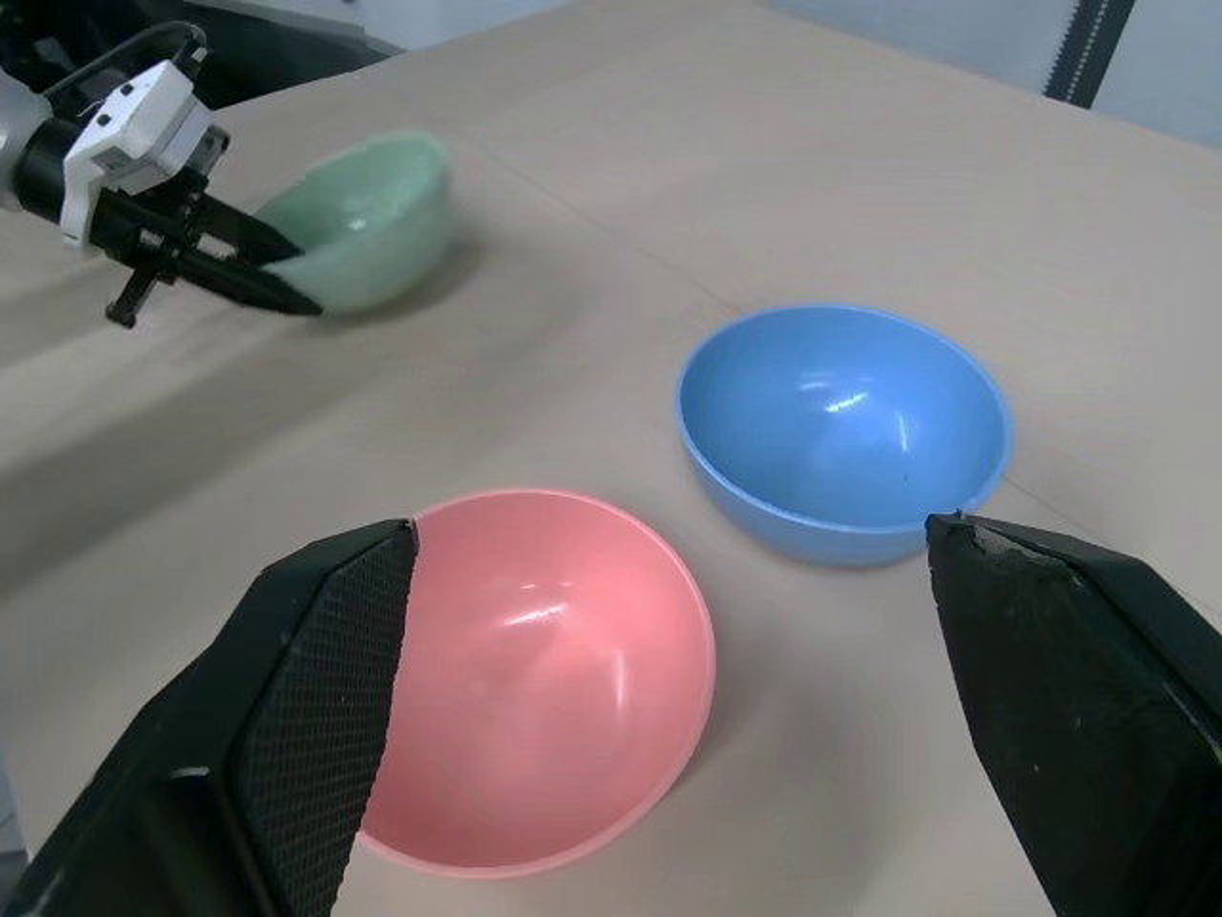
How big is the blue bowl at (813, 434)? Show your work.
True size ≈ 12.7 cm
Endpoints: (682, 434), (1011, 434)
Size in the image = 1011 - 682 = 329 px
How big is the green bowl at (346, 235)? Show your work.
True size ≈ 10.7 cm
Endpoints: (270, 272), (447, 187)
Size in the image = √((447 - 270)² + (272 - 187)²) = 196 px
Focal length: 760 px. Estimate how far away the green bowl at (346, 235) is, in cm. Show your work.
Distance = focal length · true size / size in the image = 760 · 10.7 / 196 = 41.5 cm
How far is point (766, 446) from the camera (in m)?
0.344
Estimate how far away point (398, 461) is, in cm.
36.4
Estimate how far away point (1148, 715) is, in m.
0.060
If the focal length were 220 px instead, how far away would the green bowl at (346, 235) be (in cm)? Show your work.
Distance = focal length · true size / size in the image = 220 · 10.7 / 196 = 12.0 cm
